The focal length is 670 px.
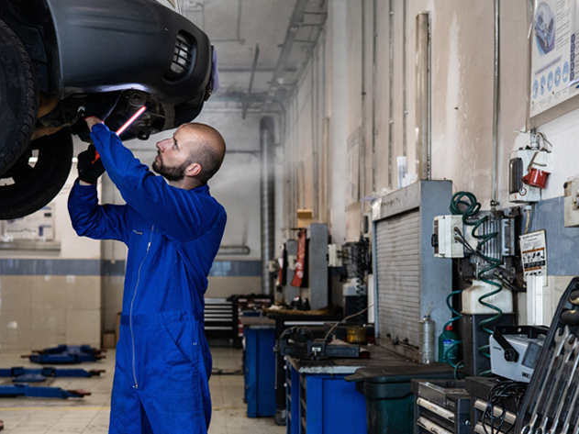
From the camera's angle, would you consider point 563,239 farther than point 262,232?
No

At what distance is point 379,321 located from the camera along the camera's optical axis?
399 cm

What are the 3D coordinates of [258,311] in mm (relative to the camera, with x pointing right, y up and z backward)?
(-347, -1049, -7371)

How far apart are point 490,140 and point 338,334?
1.68 meters

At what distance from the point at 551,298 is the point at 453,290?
1066mm

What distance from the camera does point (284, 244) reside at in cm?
809

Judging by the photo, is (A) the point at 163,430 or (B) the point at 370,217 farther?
(B) the point at 370,217

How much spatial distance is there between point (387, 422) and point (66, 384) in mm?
4751

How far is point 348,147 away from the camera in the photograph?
6.13 m

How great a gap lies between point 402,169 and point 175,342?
247 centimetres

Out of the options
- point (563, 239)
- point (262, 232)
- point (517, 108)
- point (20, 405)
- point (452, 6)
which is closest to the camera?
point (563, 239)

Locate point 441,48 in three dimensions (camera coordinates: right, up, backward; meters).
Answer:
(0.80, 0.89, -3.56)

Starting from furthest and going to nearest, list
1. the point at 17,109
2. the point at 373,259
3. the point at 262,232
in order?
the point at 262,232, the point at 373,259, the point at 17,109

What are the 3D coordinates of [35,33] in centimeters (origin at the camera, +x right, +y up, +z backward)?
(-76, 55, -196)

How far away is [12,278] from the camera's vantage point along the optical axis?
948cm

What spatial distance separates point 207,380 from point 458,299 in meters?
1.57

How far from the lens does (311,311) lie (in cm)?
566

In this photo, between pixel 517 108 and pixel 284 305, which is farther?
pixel 284 305

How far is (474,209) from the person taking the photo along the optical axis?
298 centimetres

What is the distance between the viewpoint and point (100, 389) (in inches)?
248

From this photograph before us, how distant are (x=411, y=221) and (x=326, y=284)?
2.96 m

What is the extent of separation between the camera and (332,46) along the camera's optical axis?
21.2ft

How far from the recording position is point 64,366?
7900 millimetres
